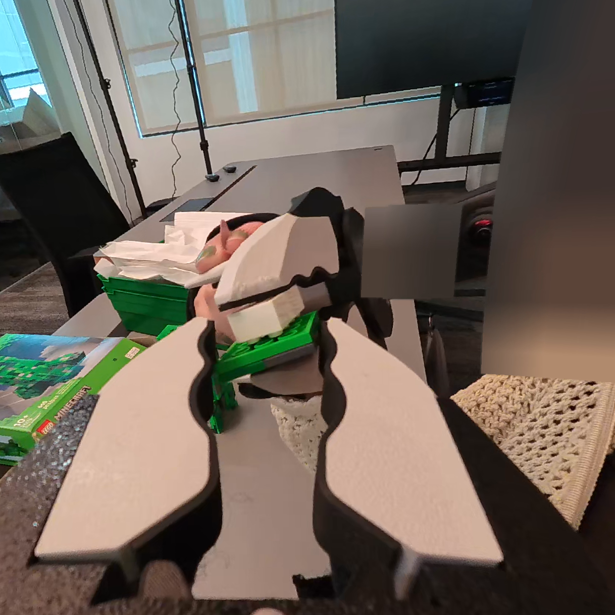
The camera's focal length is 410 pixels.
Which object lies further away from the lens, the spot at pixel x=106, y=92 or the spot at pixel x=331, y=43? Answer: The spot at pixel x=331, y=43.
Which object lies further away from the lens, the spot at pixel x=394, y=539 or the spot at pixel x=451, y=101? Answer: The spot at pixel x=451, y=101.
Which object lies further away from the lens, the spot at pixel x=66, y=373 or the spot at pixel x=212, y=332? Answer: The spot at pixel x=66, y=373.
